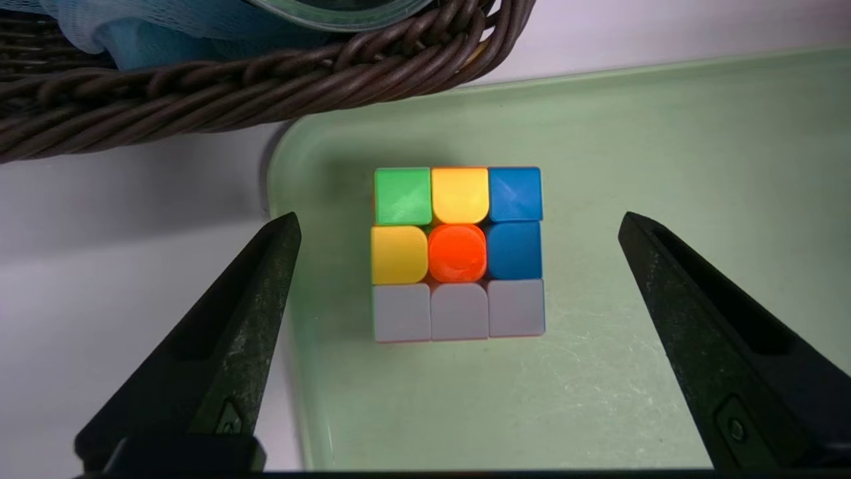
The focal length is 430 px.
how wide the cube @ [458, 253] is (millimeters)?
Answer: For the cube @ [458, 253], the width is 19 mm.
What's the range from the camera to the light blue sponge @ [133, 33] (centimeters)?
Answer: Looking through the camera, the light blue sponge @ [133, 33] is about 12.3 cm away.
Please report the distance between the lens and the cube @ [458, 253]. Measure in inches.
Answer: The cube @ [458, 253] has a depth from the camera of 5.5 in.
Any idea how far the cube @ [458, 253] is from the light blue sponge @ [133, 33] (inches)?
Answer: A straight line from the cube @ [458, 253] to the light blue sponge @ [133, 33] would be 4.6 in long.
